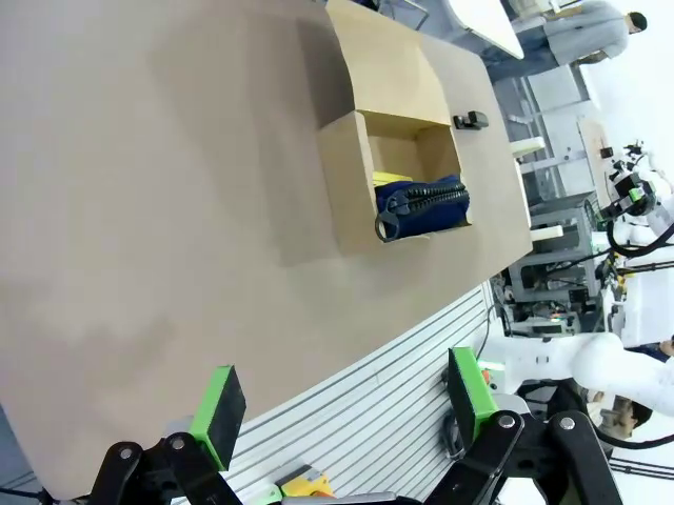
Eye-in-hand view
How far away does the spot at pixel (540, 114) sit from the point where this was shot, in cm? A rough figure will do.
320 cm
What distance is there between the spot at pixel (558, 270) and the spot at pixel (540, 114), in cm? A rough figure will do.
178 cm
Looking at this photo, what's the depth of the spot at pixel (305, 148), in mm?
523 mm
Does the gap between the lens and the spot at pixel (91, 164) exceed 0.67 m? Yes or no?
no
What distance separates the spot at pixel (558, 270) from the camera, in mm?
2374 mm
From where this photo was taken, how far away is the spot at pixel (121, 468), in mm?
84 mm
